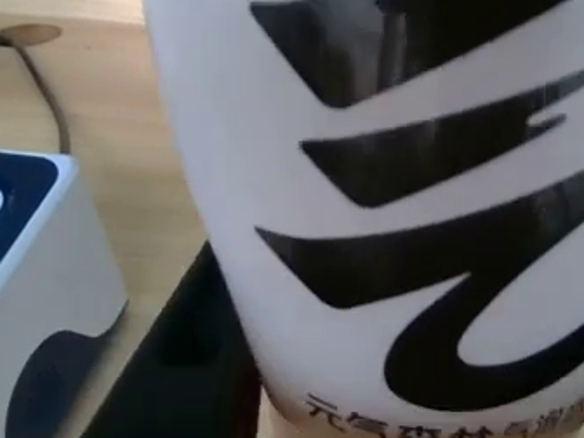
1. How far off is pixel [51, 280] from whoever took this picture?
around 17.3 cm
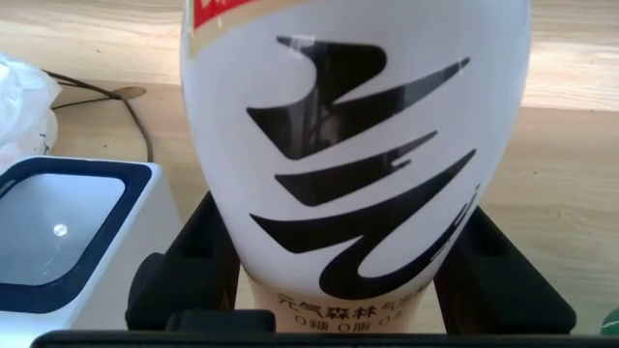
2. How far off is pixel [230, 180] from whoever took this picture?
around 6.5 cm
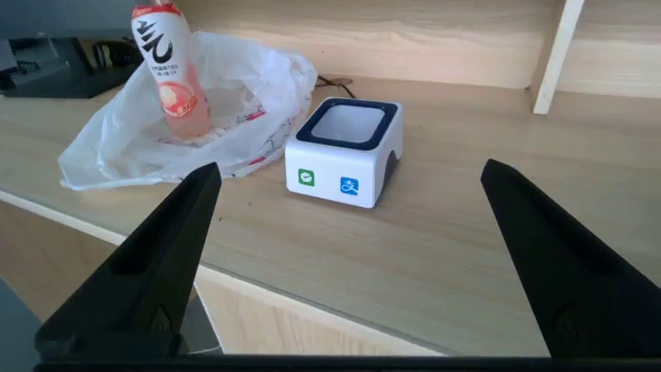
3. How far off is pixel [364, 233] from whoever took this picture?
around 31.2 cm
